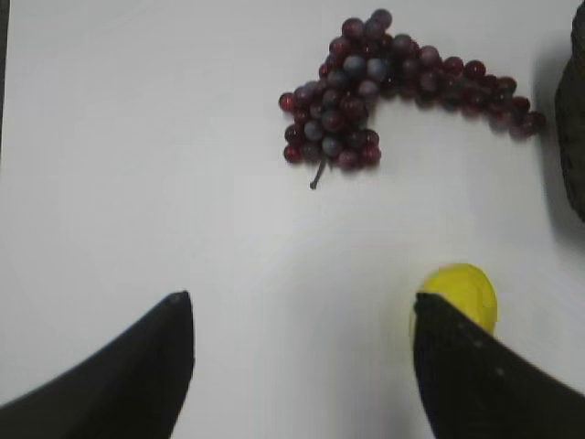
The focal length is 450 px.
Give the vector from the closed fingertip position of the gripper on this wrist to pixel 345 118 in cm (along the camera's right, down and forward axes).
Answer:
(3.8, -10.3, 23.5)

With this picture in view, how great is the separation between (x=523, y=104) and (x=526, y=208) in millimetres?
86

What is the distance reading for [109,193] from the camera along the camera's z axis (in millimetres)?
406

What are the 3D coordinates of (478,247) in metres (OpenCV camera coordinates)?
(0.155, 0.034, 0.380)

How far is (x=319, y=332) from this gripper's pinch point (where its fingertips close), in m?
0.273

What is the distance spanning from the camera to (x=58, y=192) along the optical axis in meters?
0.408

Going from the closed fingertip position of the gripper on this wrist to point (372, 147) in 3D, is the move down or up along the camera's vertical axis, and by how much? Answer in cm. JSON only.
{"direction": "up", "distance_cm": 8.1}

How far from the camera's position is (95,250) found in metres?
0.400

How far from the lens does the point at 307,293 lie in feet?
1.270

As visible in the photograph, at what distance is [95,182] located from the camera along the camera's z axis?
0.408 m

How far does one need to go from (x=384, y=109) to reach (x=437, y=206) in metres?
0.098

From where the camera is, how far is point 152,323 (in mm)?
99

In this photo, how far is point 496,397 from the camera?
74mm

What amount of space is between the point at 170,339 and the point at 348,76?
284mm

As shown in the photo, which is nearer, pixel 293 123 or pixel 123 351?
pixel 123 351

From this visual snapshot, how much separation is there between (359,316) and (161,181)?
0.696 ft

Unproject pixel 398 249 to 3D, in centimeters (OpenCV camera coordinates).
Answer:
(8.8, 3.6, 38.6)

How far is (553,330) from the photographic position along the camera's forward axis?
367 millimetres

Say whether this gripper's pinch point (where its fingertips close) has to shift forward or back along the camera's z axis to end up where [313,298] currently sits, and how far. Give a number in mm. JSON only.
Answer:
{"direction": "forward", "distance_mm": 266}

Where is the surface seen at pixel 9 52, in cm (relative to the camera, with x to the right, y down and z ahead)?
(-26.9, -14.5, 42.6)

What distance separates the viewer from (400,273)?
383 mm

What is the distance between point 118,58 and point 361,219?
10.63 inches

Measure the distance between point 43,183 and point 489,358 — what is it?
1.385ft
